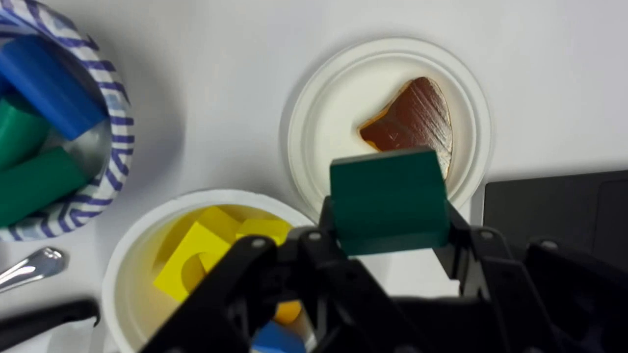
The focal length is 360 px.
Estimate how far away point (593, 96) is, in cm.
28.8
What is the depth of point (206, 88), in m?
0.261
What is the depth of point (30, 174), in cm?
22.7
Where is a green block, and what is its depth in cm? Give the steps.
Position in the image: (390, 198)
Opposite edges: (331, 207), (447, 196)
Apparent size = sqrt((447 - 331)^2 + (207 - 196)^2) = 117 px
Actual size ≈ 4.4 cm
Depth = focal length * actual size / apparent size = 360 * 4.4 / 117 = 13.5 cm
